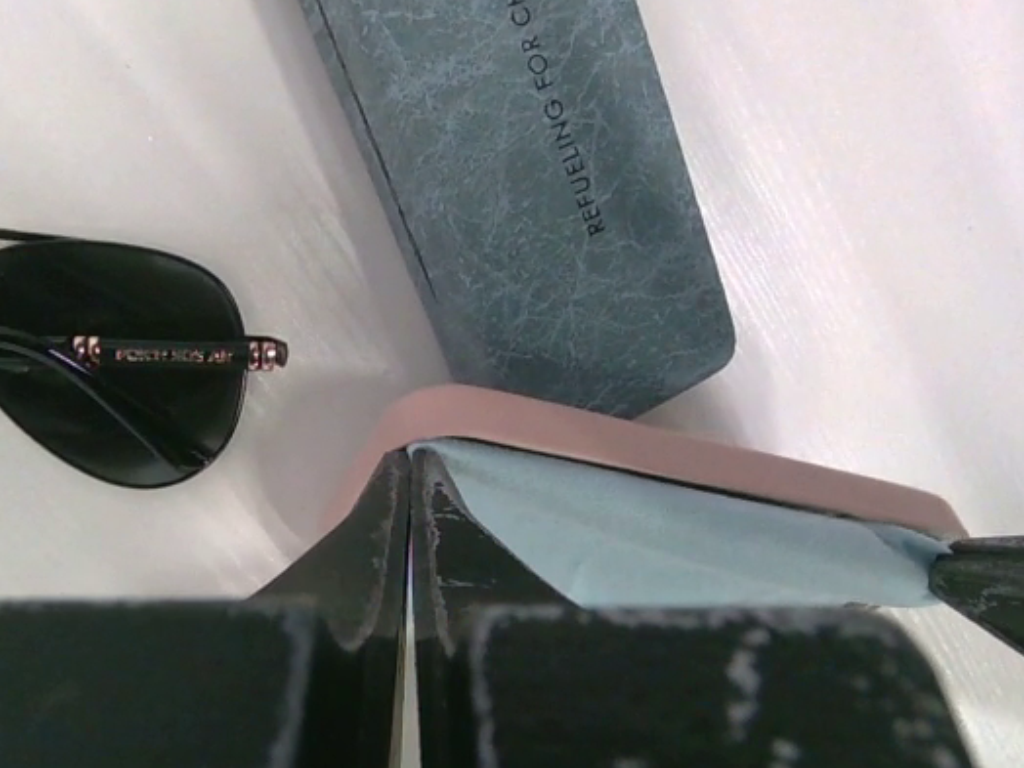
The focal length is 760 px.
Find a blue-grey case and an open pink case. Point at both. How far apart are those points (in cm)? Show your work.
Blue-grey case: at (511, 139), depth ~ 17.0 cm
Open pink case: at (669, 468), depth ~ 16.2 cm
Offset in the image plane ~ 8.0 cm
Depth offset = 17.0 - 16.2 = 0.8 cm
Total distance = sqrt(offset in the image plane**2 + depth offset**2) = sqrt(8.0**2 + 0.8**2) = 8.0 cm
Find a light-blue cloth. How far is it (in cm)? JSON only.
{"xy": [669, 540], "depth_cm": 17.1}
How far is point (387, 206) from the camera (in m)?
0.190
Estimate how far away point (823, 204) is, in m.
0.241
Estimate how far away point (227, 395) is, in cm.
17.8
